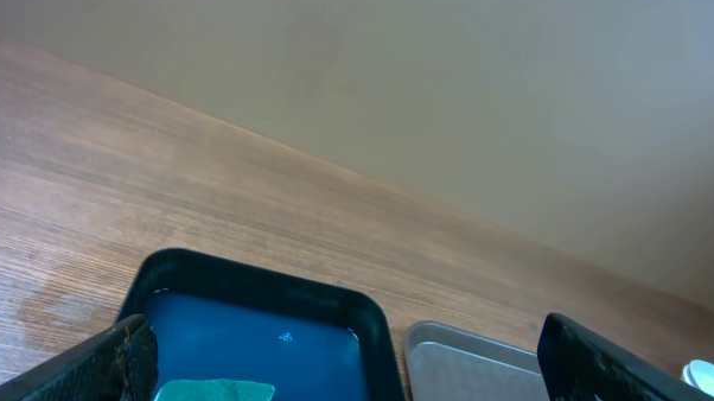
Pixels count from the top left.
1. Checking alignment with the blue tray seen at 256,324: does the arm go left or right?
Left, judging by the image.
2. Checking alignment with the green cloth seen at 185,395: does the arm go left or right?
Left, judging by the image.
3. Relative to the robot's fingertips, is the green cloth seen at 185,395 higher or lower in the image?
The green cloth seen at 185,395 is lower in the image.
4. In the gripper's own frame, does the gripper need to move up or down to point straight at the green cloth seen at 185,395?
Move the gripper down.
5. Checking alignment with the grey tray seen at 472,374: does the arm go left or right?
Right, judging by the image.
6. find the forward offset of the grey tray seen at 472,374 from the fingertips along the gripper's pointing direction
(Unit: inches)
About 7in.
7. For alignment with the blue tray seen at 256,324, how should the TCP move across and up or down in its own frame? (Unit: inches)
The in-plane displacement from the gripper axis to the blue tray seen at 256,324 amounts to 3in to the left and 6in down.
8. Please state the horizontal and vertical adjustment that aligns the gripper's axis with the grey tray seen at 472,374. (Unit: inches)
The gripper should go 5in to the right and 9in down.
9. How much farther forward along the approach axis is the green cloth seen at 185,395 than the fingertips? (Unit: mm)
Looks like 68mm.
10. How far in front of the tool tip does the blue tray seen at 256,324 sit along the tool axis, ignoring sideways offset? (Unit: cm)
I'd say 16cm.
